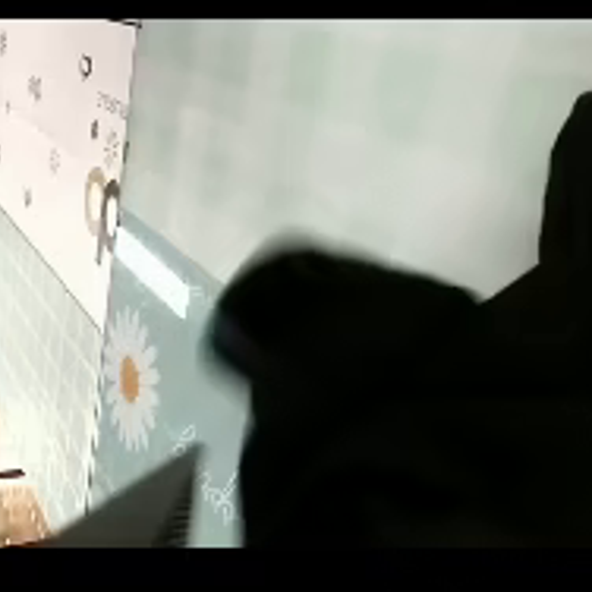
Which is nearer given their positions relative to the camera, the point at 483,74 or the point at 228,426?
the point at 483,74

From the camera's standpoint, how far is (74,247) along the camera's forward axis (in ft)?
2.388

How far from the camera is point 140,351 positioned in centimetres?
59.2

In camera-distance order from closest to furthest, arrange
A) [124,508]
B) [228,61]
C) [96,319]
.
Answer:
1. [124,508]
2. [228,61]
3. [96,319]

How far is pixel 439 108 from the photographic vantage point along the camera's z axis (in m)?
0.309

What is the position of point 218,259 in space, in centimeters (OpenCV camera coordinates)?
(-5.1, -2.4, 47.6)

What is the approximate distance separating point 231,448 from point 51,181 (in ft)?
1.472

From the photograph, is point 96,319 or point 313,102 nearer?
point 313,102

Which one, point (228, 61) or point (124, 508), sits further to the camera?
point (228, 61)

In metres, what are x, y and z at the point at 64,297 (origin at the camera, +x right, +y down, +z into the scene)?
(-0.243, 0.002, 0.749)

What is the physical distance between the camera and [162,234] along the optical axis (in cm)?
54.9

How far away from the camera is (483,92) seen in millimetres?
290

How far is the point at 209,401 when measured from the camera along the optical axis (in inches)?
19.37

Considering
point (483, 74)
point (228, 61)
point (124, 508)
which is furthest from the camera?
point (228, 61)

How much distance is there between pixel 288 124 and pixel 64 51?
0.422 meters

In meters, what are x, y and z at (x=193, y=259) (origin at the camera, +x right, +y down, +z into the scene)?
(-0.072, -0.025, 0.505)

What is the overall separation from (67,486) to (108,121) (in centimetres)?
39.2

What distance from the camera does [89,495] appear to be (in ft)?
2.332

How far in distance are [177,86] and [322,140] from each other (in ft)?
0.606

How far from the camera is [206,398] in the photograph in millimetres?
497

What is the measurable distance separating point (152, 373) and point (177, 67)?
23.3 centimetres

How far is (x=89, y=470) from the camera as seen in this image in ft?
2.299

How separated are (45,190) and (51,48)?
0.492 ft
